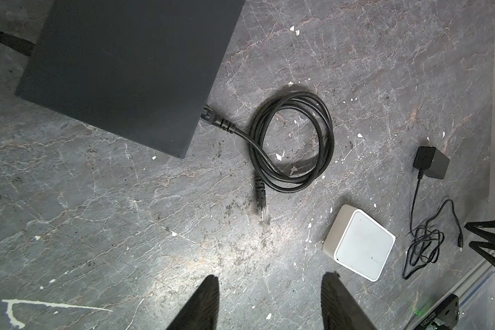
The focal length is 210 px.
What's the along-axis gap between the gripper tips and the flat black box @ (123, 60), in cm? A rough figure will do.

10 cm

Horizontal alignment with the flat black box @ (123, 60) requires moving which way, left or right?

left

